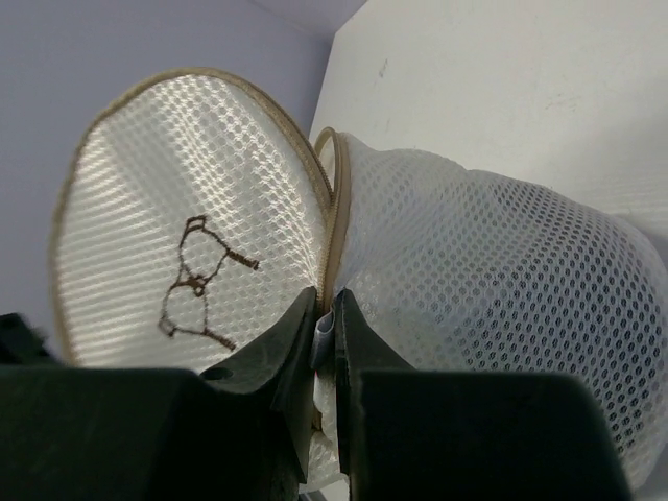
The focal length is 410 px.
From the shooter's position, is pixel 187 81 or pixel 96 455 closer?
pixel 96 455

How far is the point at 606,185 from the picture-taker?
0.804 feet

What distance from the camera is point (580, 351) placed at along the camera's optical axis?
0.16 metres

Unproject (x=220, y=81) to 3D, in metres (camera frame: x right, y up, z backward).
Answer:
(-0.047, 0.065, -0.158)

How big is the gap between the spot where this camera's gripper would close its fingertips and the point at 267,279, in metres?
0.03

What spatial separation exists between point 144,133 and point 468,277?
0.475ft

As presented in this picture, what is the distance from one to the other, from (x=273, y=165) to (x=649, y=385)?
0.565ft

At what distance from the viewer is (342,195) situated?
0.14 metres

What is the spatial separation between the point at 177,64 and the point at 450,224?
72.6cm

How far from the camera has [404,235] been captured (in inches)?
5.94

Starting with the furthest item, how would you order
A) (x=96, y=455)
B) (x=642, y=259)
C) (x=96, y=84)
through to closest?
(x=96, y=84) → (x=642, y=259) → (x=96, y=455)

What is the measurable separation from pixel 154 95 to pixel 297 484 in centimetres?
15.9

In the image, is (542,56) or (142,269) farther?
(542,56)

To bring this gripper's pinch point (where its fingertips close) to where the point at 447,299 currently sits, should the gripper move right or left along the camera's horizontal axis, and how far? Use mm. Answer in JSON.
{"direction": "right", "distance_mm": 43}

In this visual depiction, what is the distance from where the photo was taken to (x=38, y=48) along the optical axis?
0.63 metres

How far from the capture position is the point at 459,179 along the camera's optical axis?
17.9 centimetres

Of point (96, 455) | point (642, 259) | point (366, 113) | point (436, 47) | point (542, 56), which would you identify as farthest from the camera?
point (366, 113)

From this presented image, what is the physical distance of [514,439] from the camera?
0.03 m

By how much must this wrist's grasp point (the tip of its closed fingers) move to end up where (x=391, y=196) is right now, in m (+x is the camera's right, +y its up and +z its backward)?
(0.024, 0.038, -0.004)

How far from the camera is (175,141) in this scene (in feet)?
0.56

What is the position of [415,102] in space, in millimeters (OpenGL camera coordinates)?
(84, 167, -469)

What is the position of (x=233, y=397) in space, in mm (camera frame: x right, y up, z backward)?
(-11, -15, -42)

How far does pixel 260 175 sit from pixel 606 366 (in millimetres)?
154

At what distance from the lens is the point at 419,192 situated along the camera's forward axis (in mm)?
161

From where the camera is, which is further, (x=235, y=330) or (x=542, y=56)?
(x=542, y=56)

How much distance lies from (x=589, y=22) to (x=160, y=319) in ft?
1.10

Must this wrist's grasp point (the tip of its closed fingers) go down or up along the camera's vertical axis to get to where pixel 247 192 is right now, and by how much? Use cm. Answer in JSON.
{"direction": "up", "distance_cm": 4.0}
